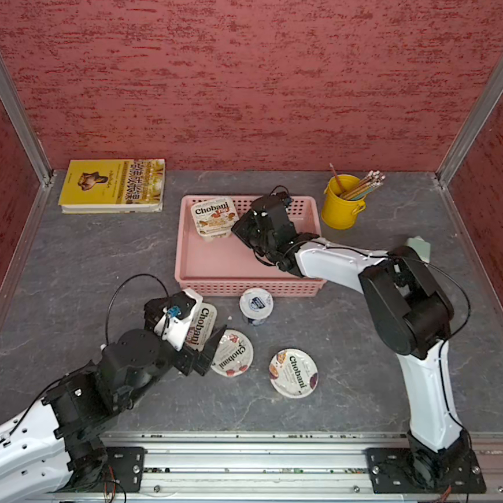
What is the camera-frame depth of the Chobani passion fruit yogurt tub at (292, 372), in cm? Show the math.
Physical size ~ 9.8 cm
Edges: (275, 389), (310, 354)
Size in the image = sqrt((310 - 275)**2 + (389 - 354)**2) = 49 px
Focal length ~ 420 px
Distance = focal length * physical size / size in the image = 420 * 9.8 / 49 = 84.0 cm
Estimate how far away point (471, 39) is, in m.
0.95
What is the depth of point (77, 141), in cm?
119.4
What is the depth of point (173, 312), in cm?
60.6
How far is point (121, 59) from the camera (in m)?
0.98
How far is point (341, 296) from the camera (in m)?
0.98
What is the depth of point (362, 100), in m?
1.08
